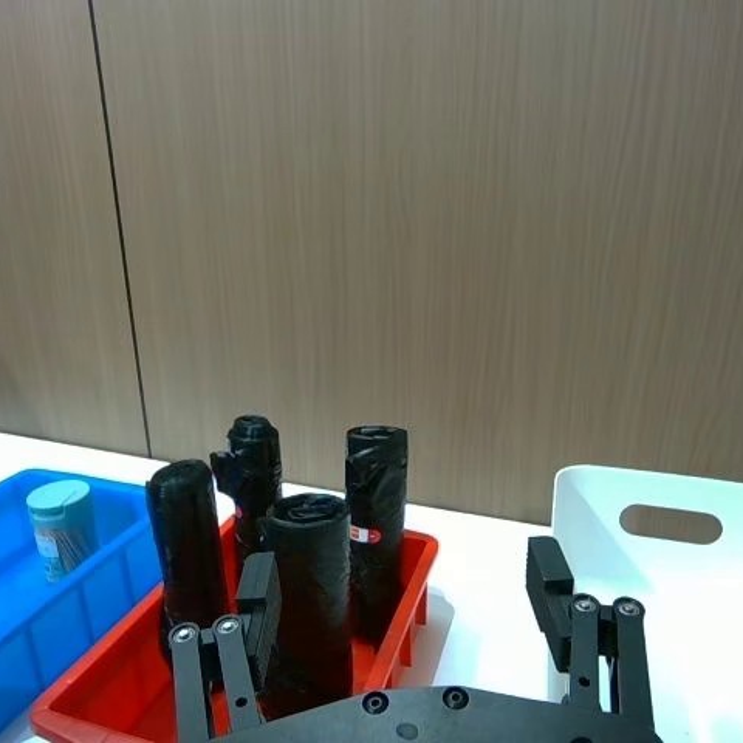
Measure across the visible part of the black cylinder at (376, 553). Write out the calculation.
True size ≈ 16.7 cm
Edges: (376, 426), (376, 643)
Size in the image = 643 - 426 = 217 px
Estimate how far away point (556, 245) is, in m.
0.54
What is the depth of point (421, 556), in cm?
46.2
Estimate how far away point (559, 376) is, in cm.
57.6
